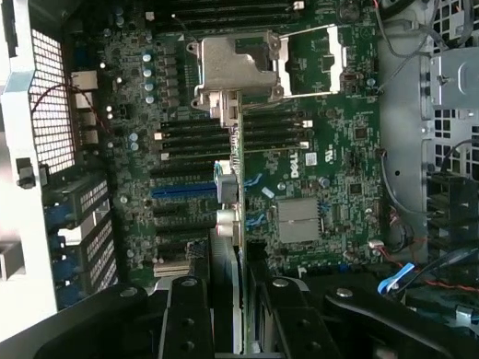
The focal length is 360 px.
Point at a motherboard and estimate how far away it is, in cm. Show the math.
Position in the image: (175, 40)
Opposite edges: (90, 137), (378, 125)
Size in the image = sqrt((378 - 90)**2 + (137 - 125)**2) = 288 px
Real size ~ 29.4 cm
Depth = focal length * real size / size in the image = 360 * 29.4 / 288 = 36.8 cm
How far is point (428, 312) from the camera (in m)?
0.34
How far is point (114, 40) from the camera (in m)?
0.36
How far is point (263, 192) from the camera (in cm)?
38.1
